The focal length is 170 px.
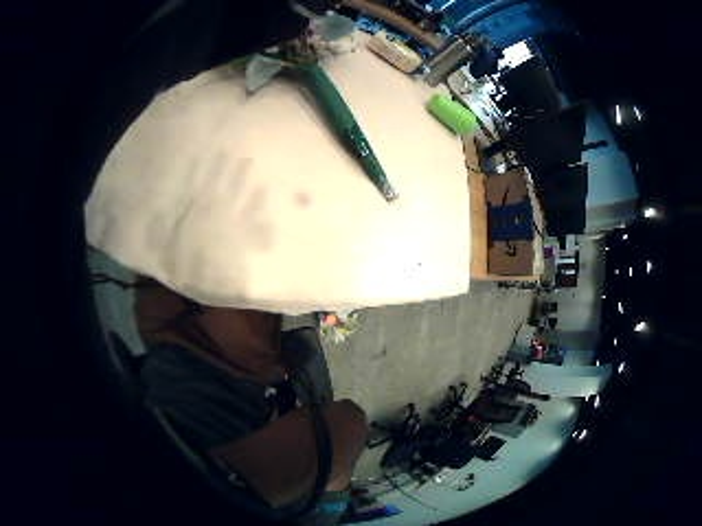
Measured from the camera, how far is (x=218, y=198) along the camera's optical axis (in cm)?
15.6

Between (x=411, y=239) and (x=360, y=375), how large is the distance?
1189mm

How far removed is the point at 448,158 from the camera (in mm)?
383

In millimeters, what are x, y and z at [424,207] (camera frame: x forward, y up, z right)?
(321, 65, 140)

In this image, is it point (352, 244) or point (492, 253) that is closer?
point (352, 244)

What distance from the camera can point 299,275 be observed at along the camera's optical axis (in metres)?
0.205

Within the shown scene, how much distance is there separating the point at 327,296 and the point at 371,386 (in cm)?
133.5

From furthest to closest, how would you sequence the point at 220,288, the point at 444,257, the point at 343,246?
1. the point at 444,257
2. the point at 343,246
3. the point at 220,288

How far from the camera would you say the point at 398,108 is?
0.312 metres

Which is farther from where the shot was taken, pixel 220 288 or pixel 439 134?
pixel 439 134

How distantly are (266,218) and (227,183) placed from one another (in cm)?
6.5

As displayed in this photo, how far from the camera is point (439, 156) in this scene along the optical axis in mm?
366

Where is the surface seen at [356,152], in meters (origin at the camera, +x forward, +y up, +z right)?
(0.246, 0.137, 0.003)

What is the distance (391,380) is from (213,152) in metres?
1.617

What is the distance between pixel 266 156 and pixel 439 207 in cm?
34.1

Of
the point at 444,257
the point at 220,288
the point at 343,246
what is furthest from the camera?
the point at 444,257

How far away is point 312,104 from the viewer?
0.724 ft

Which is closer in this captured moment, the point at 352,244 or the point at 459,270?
the point at 352,244

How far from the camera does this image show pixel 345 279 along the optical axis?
9.36 inches

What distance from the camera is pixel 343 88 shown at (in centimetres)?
24.9

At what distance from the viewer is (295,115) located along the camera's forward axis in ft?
0.663

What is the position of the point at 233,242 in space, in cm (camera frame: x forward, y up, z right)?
(16.4, -0.3, -13.5)

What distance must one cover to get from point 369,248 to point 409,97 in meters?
0.403
